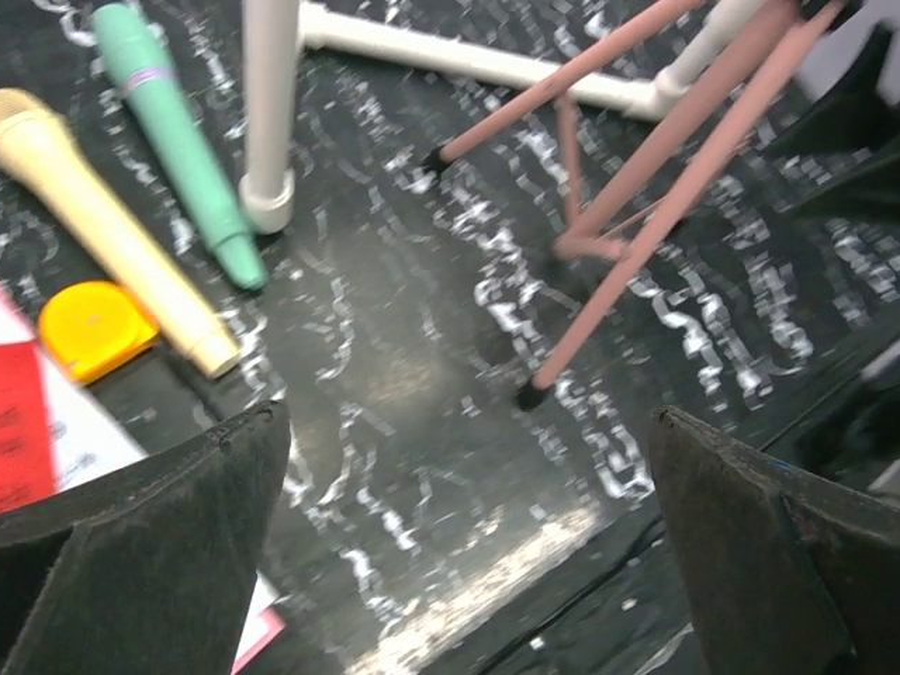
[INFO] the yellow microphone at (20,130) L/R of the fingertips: left
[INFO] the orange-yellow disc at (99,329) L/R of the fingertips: left
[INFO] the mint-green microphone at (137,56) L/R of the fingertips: left
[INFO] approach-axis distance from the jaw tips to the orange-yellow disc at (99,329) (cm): 17
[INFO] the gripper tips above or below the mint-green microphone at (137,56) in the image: below
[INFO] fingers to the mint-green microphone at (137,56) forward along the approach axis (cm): 35
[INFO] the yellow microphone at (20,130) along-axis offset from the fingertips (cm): 27
